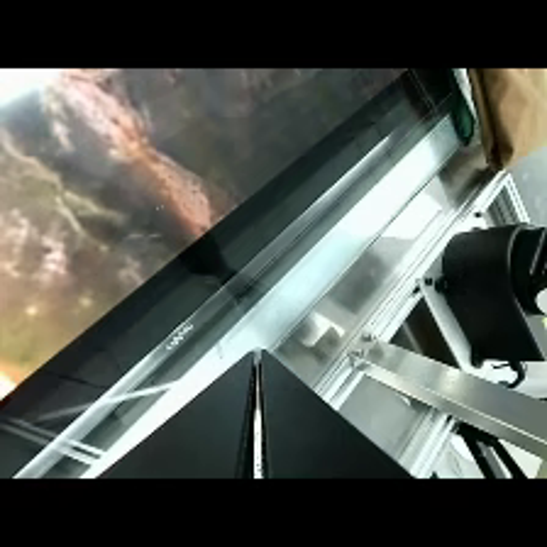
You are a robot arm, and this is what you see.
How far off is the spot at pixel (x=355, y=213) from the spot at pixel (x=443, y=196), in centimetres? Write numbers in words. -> Sixteen centimetres
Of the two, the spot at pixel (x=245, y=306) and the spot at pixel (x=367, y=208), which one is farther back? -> The spot at pixel (x=367, y=208)
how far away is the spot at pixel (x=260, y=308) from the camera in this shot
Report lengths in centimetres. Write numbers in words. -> Forty-seven centimetres
